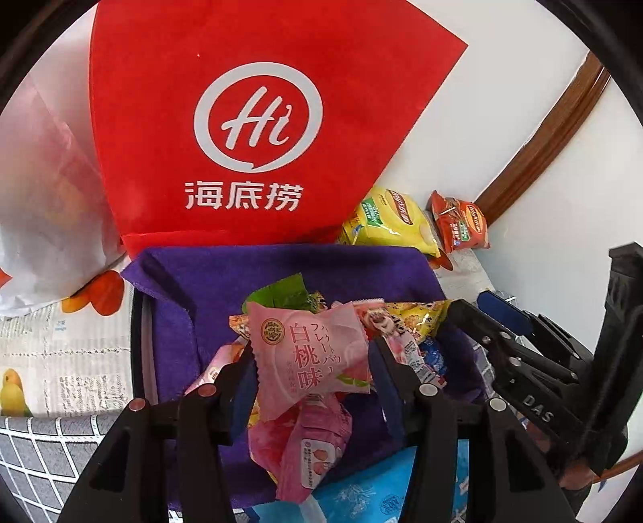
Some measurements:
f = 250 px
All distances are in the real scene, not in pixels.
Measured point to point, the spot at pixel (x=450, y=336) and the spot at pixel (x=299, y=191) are 23.4 centimeters apart.
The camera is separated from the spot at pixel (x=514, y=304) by 42.6 centimeters.
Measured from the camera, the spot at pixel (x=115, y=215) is 14.5 centimeters away.
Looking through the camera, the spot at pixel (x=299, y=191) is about 19.4 centimeters away.
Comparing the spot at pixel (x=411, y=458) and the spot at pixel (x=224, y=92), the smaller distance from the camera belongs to the spot at pixel (x=224, y=92).
